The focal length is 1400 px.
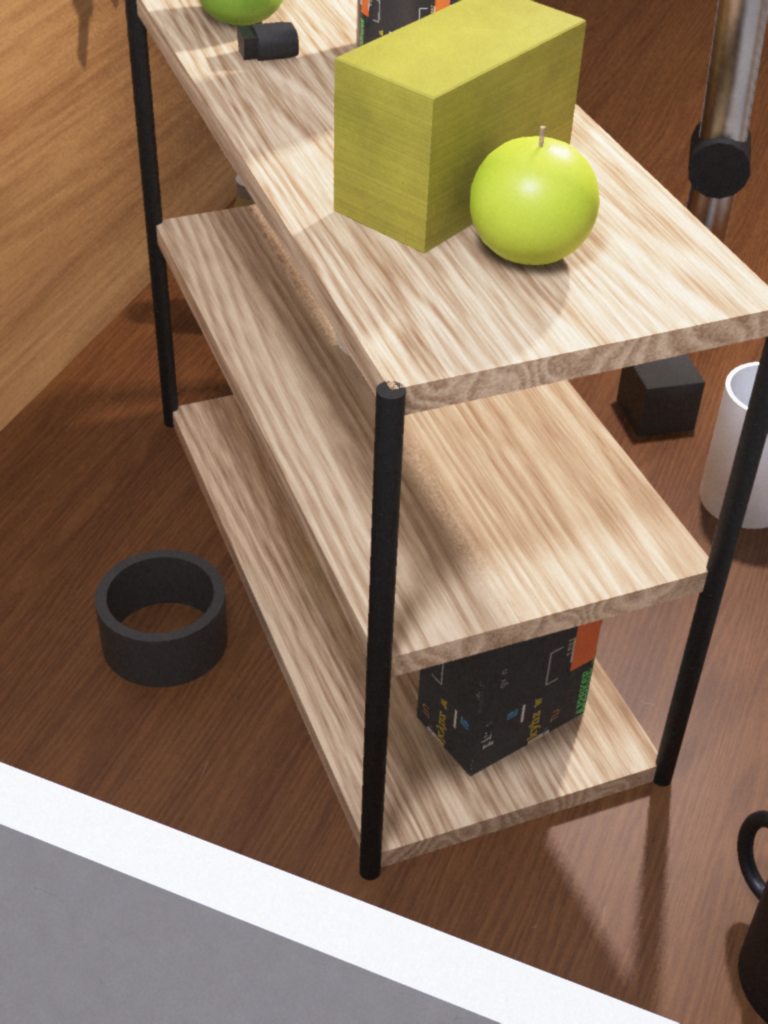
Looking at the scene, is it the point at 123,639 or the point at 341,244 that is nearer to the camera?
the point at 341,244

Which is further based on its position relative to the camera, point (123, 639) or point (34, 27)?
point (34, 27)

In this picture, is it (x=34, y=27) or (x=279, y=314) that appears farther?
(x=34, y=27)

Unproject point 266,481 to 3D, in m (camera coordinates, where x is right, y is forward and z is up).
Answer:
(-0.096, 1.139, 0.025)

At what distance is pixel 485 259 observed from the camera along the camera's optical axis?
0.72 metres

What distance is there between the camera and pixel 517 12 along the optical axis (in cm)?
73.7

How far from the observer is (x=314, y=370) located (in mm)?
948

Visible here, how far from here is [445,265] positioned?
71.1 centimetres

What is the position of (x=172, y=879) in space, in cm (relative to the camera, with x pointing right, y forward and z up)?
(-6.4, 42.6, -11.2)

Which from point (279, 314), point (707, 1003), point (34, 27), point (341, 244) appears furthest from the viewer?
point (34, 27)

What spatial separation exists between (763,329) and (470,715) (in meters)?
0.32

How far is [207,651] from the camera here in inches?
39.13

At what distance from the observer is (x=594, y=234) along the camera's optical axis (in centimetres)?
73.9

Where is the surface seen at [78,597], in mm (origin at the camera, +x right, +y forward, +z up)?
(-231, 1059, -65)

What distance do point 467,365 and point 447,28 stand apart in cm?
19.4

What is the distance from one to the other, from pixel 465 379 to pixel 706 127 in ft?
2.17

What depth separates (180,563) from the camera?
1028mm

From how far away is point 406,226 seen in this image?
0.72 m

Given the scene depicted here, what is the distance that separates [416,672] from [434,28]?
0.45 metres

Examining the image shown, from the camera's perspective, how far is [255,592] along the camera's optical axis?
104.5 centimetres

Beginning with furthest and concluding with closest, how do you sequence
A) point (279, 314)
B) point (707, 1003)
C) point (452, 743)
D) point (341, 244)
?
point (279, 314) > point (452, 743) > point (707, 1003) > point (341, 244)

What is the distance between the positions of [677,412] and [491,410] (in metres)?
0.35

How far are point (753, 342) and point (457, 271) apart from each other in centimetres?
70.5
